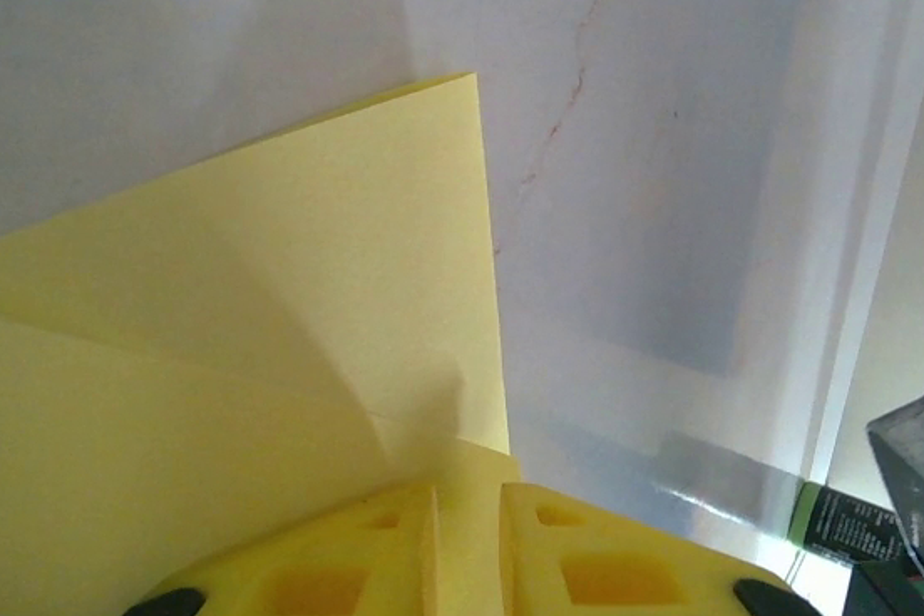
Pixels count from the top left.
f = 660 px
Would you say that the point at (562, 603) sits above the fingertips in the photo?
no
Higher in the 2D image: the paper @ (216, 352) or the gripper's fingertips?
the paper @ (216, 352)
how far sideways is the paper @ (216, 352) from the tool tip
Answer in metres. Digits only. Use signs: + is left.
0.025
